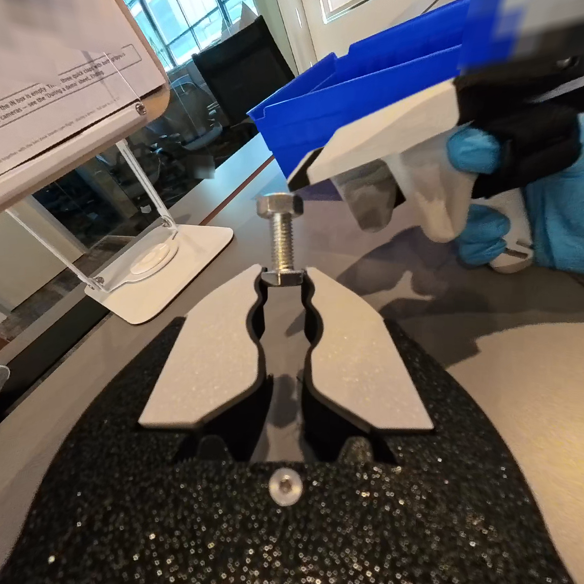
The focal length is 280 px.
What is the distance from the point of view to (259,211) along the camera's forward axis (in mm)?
113

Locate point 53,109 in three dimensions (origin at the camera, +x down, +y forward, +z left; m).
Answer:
(-0.182, 0.274, 0.239)

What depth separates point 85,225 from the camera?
3.297 m

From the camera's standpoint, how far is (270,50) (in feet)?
4.774

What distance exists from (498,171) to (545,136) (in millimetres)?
15

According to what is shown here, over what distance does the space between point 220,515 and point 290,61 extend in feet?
15.673

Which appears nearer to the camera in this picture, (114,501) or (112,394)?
(114,501)

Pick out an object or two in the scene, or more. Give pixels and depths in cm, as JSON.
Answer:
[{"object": "blue bin", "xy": [364, 100], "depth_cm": 26.6}, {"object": "grey table", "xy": [529, 373], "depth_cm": 14.1}, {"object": "nut", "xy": [283, 279], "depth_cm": 11.2}, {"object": "silver bolt", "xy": [281, 238], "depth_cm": 11.3}]

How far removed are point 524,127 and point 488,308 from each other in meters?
0.104

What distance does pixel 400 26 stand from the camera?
37.5cm

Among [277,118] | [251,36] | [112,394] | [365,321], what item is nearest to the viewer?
[112,394]

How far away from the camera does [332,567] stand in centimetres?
4.1

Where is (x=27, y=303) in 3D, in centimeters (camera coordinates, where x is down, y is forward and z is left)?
(12.0, 281.1, 272.8)

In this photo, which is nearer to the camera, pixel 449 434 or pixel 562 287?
pixel 449 434

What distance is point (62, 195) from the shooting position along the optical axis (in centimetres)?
306.9

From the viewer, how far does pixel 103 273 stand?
431 millimetres

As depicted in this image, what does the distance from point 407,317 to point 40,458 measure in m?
0.301

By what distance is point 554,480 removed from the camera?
0.372ft
